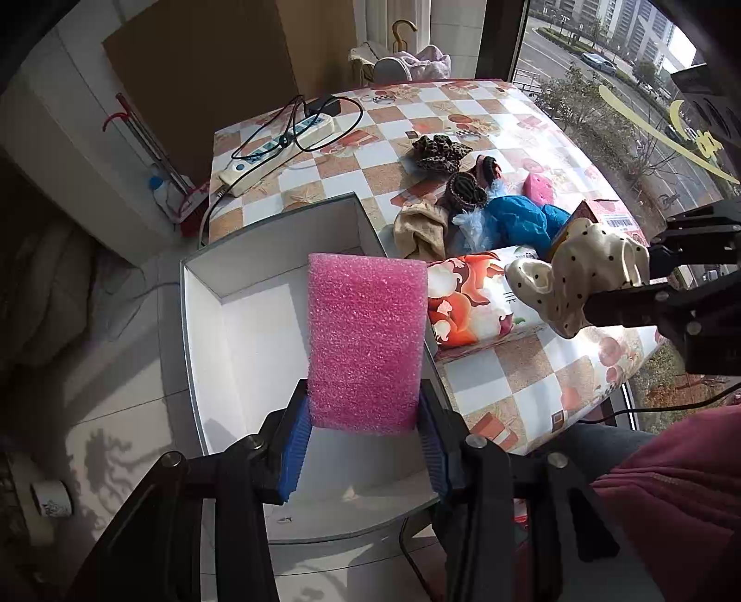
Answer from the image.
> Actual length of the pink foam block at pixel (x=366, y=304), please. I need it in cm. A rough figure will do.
7 centimeters
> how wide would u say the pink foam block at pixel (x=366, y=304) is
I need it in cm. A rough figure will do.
4 centimeters
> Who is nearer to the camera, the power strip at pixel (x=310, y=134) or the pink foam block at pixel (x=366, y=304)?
The pink foam block
